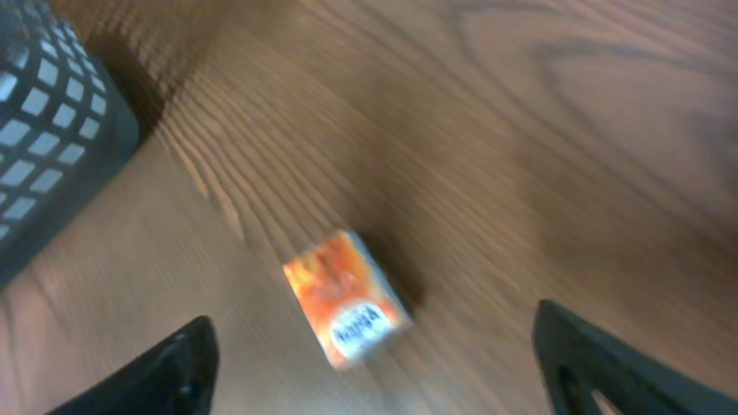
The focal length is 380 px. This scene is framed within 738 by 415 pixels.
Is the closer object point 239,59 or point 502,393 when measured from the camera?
point 502,393

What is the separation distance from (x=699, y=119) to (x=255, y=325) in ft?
1.030

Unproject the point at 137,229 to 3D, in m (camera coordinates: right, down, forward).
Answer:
(-0.212, 0.023, 0.346)

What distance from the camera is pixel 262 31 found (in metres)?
0.368

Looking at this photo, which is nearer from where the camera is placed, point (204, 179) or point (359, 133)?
point (359, 133)

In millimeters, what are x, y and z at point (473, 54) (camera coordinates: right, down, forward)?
(81, -113, 279)

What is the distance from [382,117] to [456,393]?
0.197 meters

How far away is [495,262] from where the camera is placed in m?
0.231

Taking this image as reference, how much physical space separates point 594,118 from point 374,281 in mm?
173

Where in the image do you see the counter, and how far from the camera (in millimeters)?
(554,137), 241 millimeters

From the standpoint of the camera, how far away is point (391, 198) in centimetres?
26.8

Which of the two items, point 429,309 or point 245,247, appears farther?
point 245,247

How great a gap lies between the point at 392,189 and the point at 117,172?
29.4 cm

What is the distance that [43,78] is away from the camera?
0.958 feet

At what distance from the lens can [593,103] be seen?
0.239 metres

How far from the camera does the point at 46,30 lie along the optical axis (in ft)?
1.090

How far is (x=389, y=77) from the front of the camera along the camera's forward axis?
0.982ft

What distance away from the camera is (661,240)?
0.670 ft
